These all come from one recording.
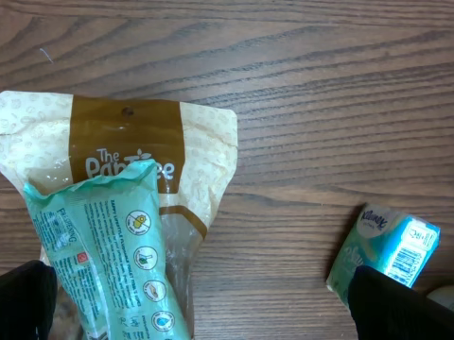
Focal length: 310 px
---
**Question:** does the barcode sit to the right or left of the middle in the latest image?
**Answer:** right

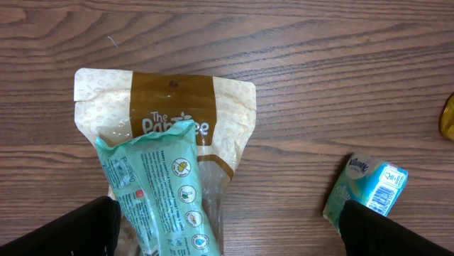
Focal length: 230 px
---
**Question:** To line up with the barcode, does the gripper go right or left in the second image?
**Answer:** right

